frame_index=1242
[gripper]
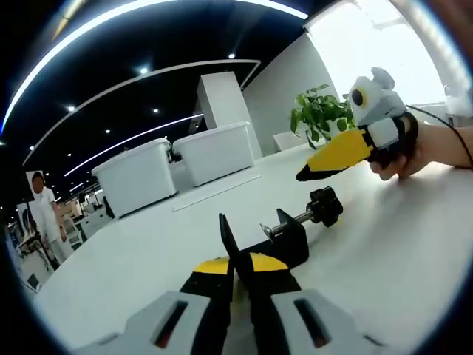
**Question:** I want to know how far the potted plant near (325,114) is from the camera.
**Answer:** 0.629 metres

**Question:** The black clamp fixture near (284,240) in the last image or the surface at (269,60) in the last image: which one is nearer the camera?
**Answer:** the black clamp fixture near (284,240) in the last image

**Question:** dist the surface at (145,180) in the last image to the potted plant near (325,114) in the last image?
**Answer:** 0.906 metres

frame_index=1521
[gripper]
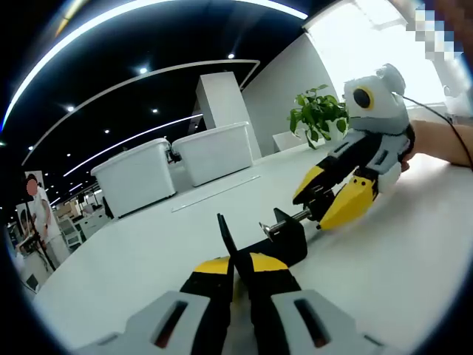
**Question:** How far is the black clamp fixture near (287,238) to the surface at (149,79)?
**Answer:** 3.494 metres

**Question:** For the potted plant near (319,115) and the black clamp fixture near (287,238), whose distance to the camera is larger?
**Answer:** the potted plant

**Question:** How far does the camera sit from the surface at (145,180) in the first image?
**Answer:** 0.613 metres

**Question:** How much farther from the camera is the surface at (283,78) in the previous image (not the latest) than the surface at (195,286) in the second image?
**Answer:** 2.552 metres

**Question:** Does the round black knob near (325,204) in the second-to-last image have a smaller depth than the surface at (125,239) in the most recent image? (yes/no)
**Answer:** yes

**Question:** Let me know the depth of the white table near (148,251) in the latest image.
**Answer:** 0.198 metres

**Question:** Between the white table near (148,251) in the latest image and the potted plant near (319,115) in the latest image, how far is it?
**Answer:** 0.800 metres

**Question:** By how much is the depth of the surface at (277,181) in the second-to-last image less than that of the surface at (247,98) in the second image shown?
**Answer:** 3.733 metres

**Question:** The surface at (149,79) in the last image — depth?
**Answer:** 2.210 metres

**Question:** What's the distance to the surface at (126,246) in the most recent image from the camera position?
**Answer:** 0.238 metres

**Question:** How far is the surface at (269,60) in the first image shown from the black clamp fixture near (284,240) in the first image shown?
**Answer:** 3.777 metres

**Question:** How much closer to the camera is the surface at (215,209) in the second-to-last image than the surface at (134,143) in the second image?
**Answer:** 4.094 metres

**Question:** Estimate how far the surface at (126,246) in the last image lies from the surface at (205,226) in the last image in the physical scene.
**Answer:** 0.190 metres

